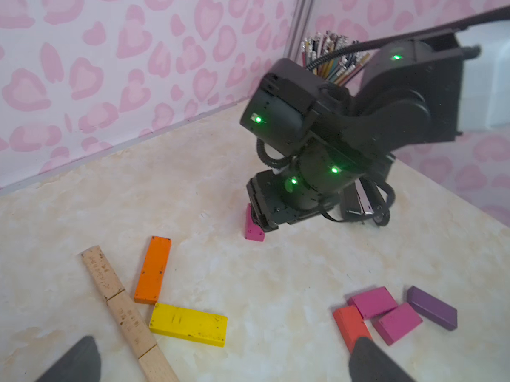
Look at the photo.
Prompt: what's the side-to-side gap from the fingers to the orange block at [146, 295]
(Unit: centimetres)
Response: Roughly 9.7 cm to the left for the orange block at [146, 295].

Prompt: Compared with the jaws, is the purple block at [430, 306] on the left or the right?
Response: It's right for the purple block at [430, 306].

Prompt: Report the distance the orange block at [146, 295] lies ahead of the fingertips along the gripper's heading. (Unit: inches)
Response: About 7.8 in, forward only.

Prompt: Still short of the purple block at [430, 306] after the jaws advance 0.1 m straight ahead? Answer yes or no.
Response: Yes.

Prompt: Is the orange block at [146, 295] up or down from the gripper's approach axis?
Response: For pointing at the orange block at [146, 295], the required vertical shift in the end effector's frame is down.

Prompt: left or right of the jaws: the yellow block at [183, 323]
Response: That's left.

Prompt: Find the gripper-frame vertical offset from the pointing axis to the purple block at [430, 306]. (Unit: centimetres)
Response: For the arm to point straight at the purple block at [430, 306], its up/down shift in the gripper's frame is 22.7 cm down.

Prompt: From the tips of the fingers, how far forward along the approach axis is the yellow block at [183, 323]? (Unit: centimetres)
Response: The yellow block at [183, 323]: 17.2 cm.

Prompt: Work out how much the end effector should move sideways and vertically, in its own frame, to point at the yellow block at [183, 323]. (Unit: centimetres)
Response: The in-plane displacement from the gripper axis to the yellow block at [183, 323] amounts to 4.8 cm to the left and 19.8 cm down.

